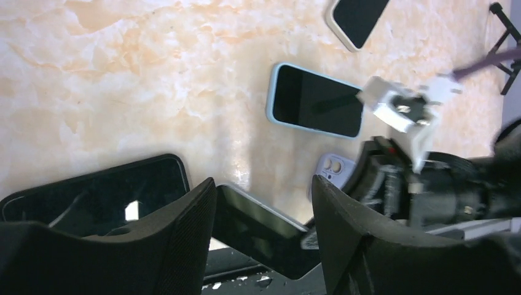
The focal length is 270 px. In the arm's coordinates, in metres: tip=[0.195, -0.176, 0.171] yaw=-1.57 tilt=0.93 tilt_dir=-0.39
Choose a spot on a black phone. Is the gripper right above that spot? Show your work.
Black phone: at (92, 193)
Going straight down, the gripper lands at: (196, 160)
Error right in the image ≈ -0.098 m
Error up in the image ≈ -0.027 m
Image right, in the arm's axes = (cos(yaw), sin(yaw)) = (cos(-1.57), sin(-1.57)) = (0.001, -1.000)
Image up, in the arm's axes = (-sin(yaw), cos(yaw)) = (1.000, 0.001)
Move = error right × image right + error up × image up = -0.098 × (0.001, -1.000) + (-0.027) × (1.000, 0.001) = (-0.027, 0.098) m
Target = tip + move = (0.195, -0.176) + (-0.027, 0.098) = (0.168, -0.078) m
Length of the move = √((-0.027)² + 0.098²) = 0.102 m
Lined up (within 0.02 m)? 0.102 ≥ 0.02, so no
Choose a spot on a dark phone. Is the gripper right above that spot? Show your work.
Dark phone: at (258, 230)
Going straight down, the gripper lands at: (196, 160)
Error right in the image ≈ 0.049 m
Error up in the image ≈ -0.069 m
Image right, in the arm's axes = (cos(yaw), sin(yaw)) = (cos(-1.57), sin(-1.57)) = (0.001, -1.000)
Image up, in the arm's axes = (-sin(yaw), cos(yaw)) = (1.000, 0.001)
Move = error right × image right + error up × image up = 0.049 × (0.001, -1.000) + (-0.069) × (1.000, 0.001) = (-0.069, -0.049) m
Target = tip + move = (0.195, -0.176) + (-0.069, -0.049) = (0.126, -0.225) m
Length of the move = √((-0.069)² + (-0.049)²) = 0.085 m
Lined up (within 0.02 m)? 0.085 ≥ 0.02, so no
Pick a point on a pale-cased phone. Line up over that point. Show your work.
Pale-cased phone: at (357, 17)
Going straight down, the gripper lands at: (196, 160)
Error right in the image ≈ 0.218 m
Error up in the image ≈ 0.195 m
Image right, in the arm's axes = (cos(yaw), sin(yaw)) = (cos(-1.57), sin(-1.57)) = (0.001, -1.000)
Image up, in the arm's axes = (-sin(yaw), cos(yaw)) = (1.000, 0.001)
Move = error right × image right + error up × image up = 0.218 × (0.001, -1.000) + 0.195 × (1.000, 0.001) = (0.195, -0.218) m
Target = tip + move = (0.195, -0.176) + (0.195, -0.218) = (0.390, -0.394) m
Length of the move = √(0.195² + (-0.218)²) = 0.292 m
Lined up already (within 0.02 m)? 0.292 ≥ 0.02, so no
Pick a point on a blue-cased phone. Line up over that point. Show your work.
Blue-cased phone: at (317, 100)
Going straight down, the gripper lands at: (196, 160)
Error right in the image ≈ 0.153 m
Error up in the image ≈ 0.075 m
Image right, in the arm's axes = (cos(yaw), sin(yaw)) = (cos(-1.57), sin(-1.57)) = (0.001, -1.000)
Image up, in the arm's axes = (-sin(yaw), cos(yaw)) = (1.000, 0.001)
Move = error right × image right + error up × image up = 0.153 × (0.001, -1.000) + 0.075 × (1.000, 0.001) = (0.075, -0.153) m
Target = tip + move = (0.195, -0.176) + (0.075, -0.153) = (0.270, -0.329) m
Length of the move = √(0.075² + (-0.153)²) = 0.170 m
Lined up already (within 0.02 m)? 0.170 ≥ 0.02, so no
